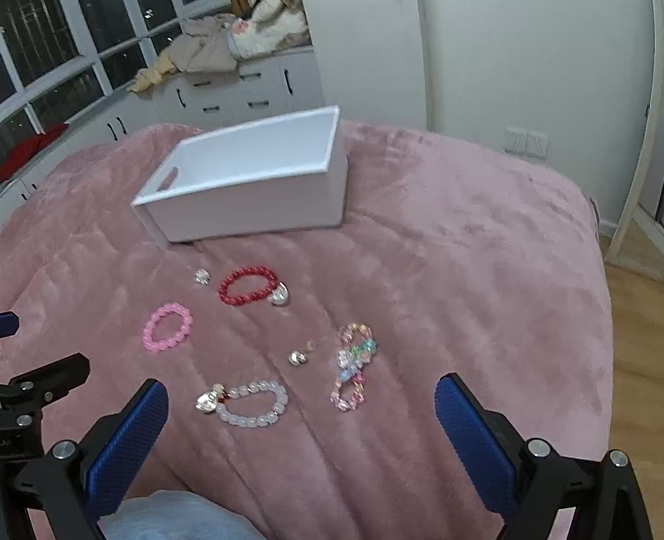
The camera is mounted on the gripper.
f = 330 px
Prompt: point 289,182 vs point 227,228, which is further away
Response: point 227,228

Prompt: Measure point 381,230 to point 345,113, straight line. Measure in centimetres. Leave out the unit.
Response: 89.7

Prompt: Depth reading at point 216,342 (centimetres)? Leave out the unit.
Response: 34.7

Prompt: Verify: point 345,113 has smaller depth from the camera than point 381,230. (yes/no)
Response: no

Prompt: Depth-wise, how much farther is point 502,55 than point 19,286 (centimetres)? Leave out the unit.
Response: 36.6

